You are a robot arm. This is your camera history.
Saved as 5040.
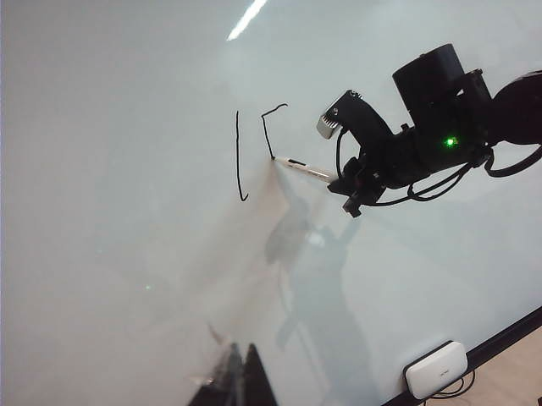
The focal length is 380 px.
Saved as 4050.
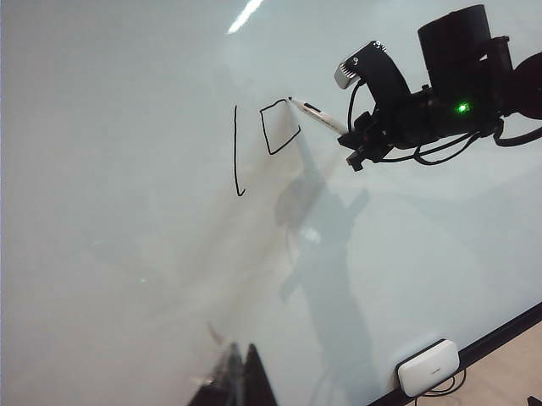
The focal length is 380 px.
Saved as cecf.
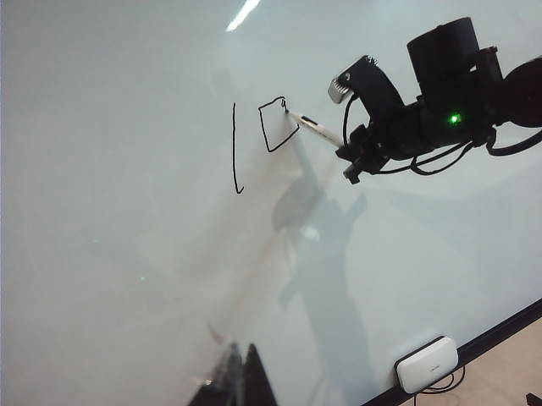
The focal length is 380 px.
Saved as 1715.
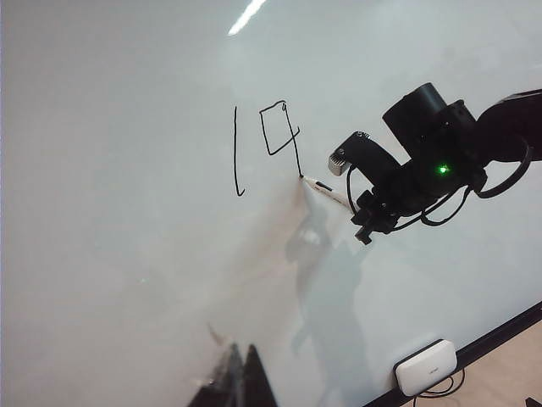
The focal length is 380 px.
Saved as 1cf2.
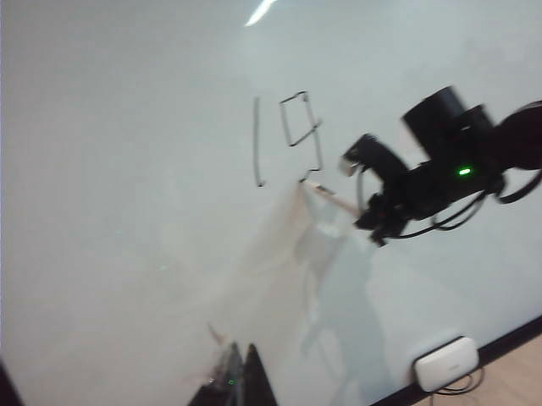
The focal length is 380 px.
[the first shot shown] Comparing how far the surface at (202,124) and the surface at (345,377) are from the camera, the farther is the surface at (345,377).
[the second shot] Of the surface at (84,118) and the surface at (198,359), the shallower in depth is the surface at (84,118).
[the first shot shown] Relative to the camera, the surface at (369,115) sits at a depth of 45.0 centimetres.
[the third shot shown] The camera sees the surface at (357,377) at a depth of 69.0 centimetres.
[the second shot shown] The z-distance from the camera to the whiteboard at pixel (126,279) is 53.2 centimetres.
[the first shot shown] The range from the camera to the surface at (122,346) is 53.8 centimetres.
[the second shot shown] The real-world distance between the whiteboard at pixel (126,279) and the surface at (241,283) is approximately 16.5 centimetres.
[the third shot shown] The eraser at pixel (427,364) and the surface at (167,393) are 45.3 centimetres apart.
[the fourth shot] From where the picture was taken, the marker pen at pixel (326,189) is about 61.3 centimetres away.
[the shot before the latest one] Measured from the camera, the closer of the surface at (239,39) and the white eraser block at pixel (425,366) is the surface at (239,39).
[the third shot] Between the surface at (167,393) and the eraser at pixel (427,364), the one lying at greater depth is the eraser at pixel (427,364).
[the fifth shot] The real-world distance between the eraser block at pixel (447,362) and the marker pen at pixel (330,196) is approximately 38.4 centimetres.
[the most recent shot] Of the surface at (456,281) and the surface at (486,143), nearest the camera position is the surface at (486,143).
